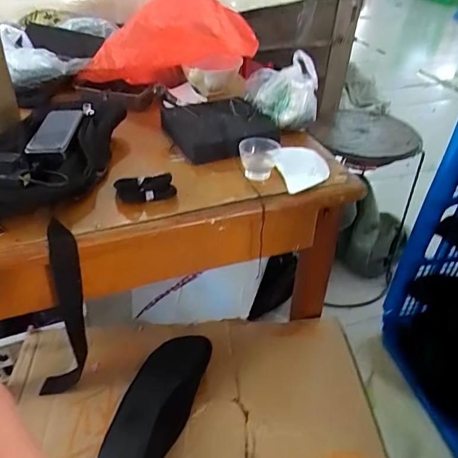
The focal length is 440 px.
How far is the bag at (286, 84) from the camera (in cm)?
73.1
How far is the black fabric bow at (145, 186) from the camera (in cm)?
56.9
